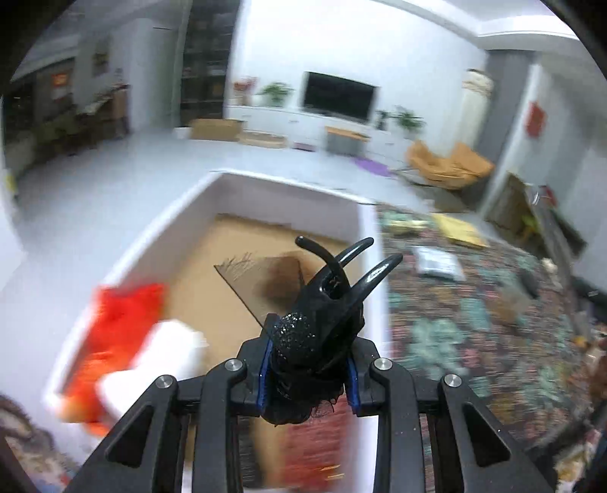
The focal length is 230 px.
Give the pixel coordinates of a white storage box.
(288,186)
The yellow flat package is how far from the camera? A rough figure will do.
61 cm.
the white packet near (436,262) further than 22 cm from cam
Reply YES or NO.
YES.
Please estimate how far the patterned tablecloth near (474,326) lies from the spot at pixel (198,250). A rough figure will do.
55 cm.
